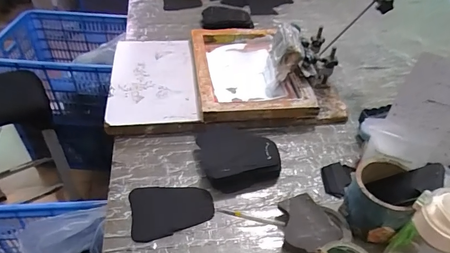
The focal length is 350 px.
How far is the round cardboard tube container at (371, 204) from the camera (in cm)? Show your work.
Edges: (366, 160), (366, 235)
Physical size ~ 13.1 cm
Apparent size = 235 - 160 = 75 px
Depth = focal length * physical size / apparent size = 350 * 13.1 / 75 = 61.1 cm
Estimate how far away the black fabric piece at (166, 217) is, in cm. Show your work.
Edges: (131, 215), (215, 209)
Physical size ~ 15.3 cm
Apparent size = sqrt((215 - 131)**2 + (215 - 209)**2) = 84 px
Depth = focal length * physical size / apparent size = 350 * 15.3 / 84 = 63.8 cm
